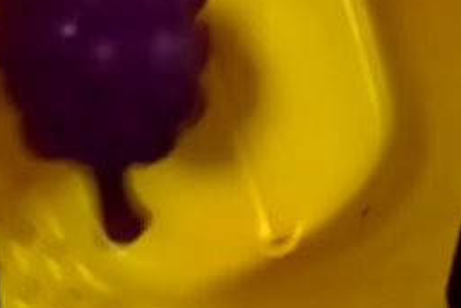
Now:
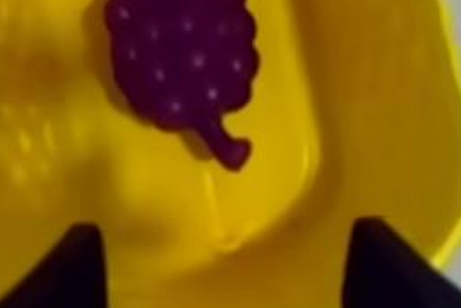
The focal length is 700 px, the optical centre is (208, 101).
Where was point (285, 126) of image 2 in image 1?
[345, 84]
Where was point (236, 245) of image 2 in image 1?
[287, 241]
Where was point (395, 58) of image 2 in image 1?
out of view
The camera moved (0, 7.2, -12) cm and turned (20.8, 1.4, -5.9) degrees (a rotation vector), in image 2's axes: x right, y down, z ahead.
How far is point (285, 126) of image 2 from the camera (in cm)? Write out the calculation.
Match in image 1: (345, 84)
Lens distortion: small
Corrected for the turn = (345, 84) rotated by (-20.8, -1.4, 5.9) degrees = (323, 361)
Shift in y = 361 − 126 = 235 px
Pixels from centre = 361 − 101 = 260 px
Depth = (focal length × move down − pixels from centre × move ahead) ÷ shift = (700 × 7.2 − 260 × (-12)) ÷ 235 = (5040 − (-3120)) ÷ 235 = 8160 ÷ 235 = 34.7 cm
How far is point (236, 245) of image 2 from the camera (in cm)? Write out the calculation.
Match in image 1: (287, 241)
Lens distortion: small
Corrected for the turn = (287, 241) rotated by (-20.8, -1.4, 5.9) degrees = (249, 547)
Shift in y = 547 − 245 = 302 px
Pixels from centre = 547 − 101 = 446 px
Depth = (focal length × move down − pixels from centre × move ahead) ÷ shift = (700 × 7.2 − 446 × (-12)) ÷ 302 = (5040 − (-5352)) ÷ 302 = 10392 ÷ 302 = 34.4 cm
